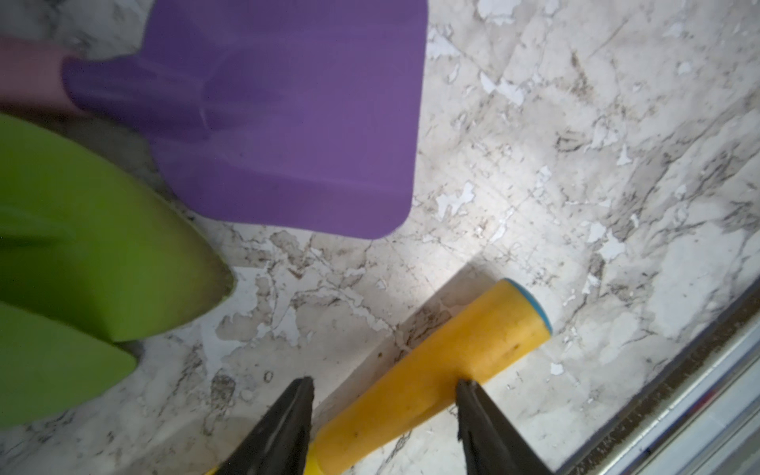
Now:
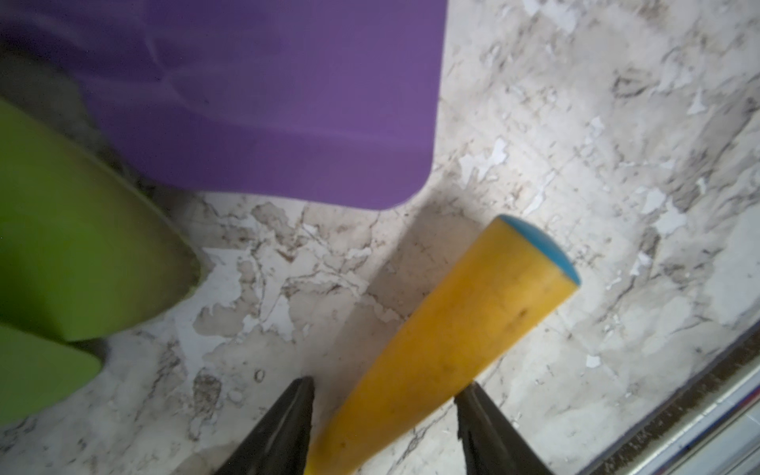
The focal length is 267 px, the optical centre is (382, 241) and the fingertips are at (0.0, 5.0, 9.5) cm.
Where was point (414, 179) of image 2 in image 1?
[400, 213]
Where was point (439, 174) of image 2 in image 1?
[420, 210]
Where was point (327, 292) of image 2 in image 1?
[328, 304]
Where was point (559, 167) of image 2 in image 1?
[517, 204]
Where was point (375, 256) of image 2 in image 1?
[369, 274]
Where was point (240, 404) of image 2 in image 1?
[250, 402]
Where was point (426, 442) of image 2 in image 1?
[412, 442]
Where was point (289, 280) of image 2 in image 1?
[297, 293]
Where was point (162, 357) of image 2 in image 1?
[187, 358]
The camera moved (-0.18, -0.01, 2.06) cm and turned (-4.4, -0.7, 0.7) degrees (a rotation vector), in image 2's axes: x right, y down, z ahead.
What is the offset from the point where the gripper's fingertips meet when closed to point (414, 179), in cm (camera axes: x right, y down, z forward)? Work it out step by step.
In image 1: (400, 213)
Lens distortion: small, but non-square pixels can throw off triangulation
Depth by eye ≈ 8.5 cm
Right of the camera = (x − centre x) × depth / focal length = (414 − 382) × 8.5 / 267 = 1.0 cm
Down from the camera = (y − centre y) × depth / focal length = (179 − 241) × 8.5 / 267 = -2.0 cm
Offset = (right, down, depth) − fingertips = (1.0, -2.0, 8.5) − (0.0, 5.0, 9.5) = (1.0, -7.0, -1.0) cm
Between the fingers? no
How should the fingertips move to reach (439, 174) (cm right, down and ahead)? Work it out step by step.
In image 1: (420, 210)
Lens distortion: small
With the camera's turn undone = (420, 210) rotated by (4.4, 0.7, -0.7) degrees = (423, 188)
Disparity in x = 423 − 439 = -16 px
Pixels from centre = 423 − 382 = 41 px
Depth = (focal length × move right − pixels from centre × move ahead) / disparity = (267 × (-0.18) − 41 × 2.06) / (-16) = (-48.06 − 84.46) / (-16) = -132.52 / (-16) = 8.3 cm
Right of the camera = (x − centre x) × depth / focal length = (439 − 382) × 8.3 / 267 = 1.8 cm
Down from the camera = (y − centre y) × depth / focal length = (174 − 241) × 8.3 / 267 = -2.1 cm
Offset = (right, down, depth) − fingertips = (1.8, -2.1, 8.3) − (0.0, 5.0, 9.5) = (1.8, -7.1, -1.2) cm
Between the fingers? no
